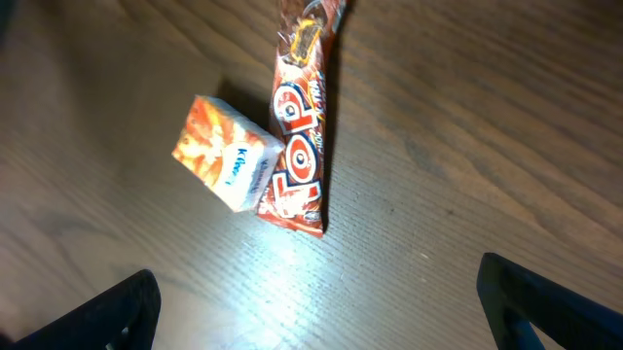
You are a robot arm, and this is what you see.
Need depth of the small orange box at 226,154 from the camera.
Approximately 206 mm
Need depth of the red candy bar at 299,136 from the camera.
Approximately 209 mm
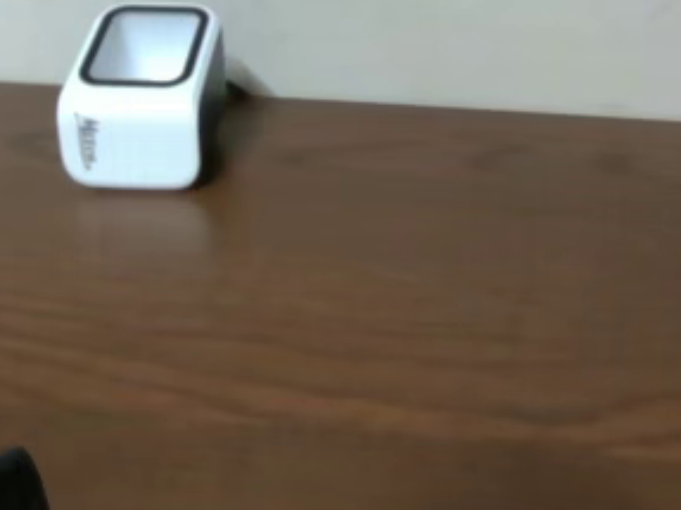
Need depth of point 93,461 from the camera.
Approximately 319 mm
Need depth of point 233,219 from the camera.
Approximately 466 mm
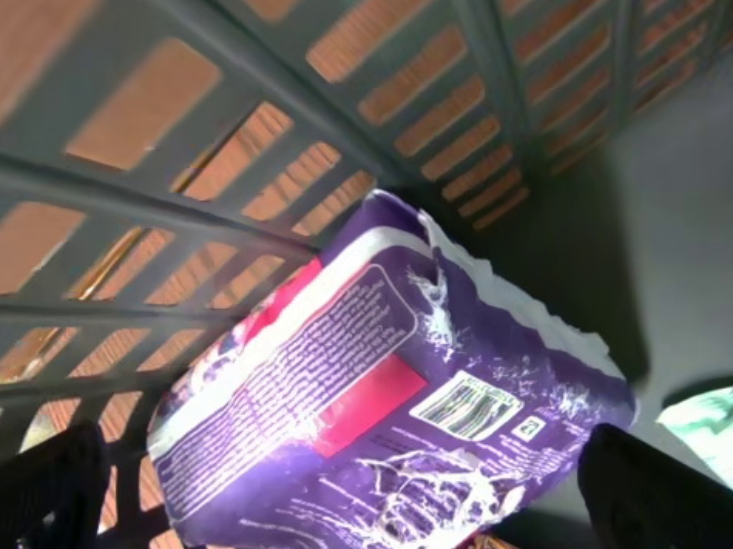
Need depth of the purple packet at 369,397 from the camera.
Approximately 137 mm
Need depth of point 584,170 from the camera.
Approximately 222 mm
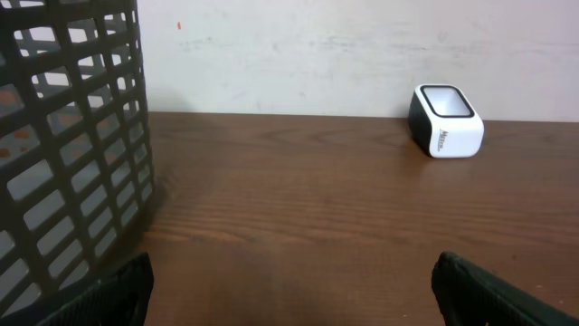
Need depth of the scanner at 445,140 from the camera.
Approximately 457 mm
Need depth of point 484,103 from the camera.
Approximately 592 mm
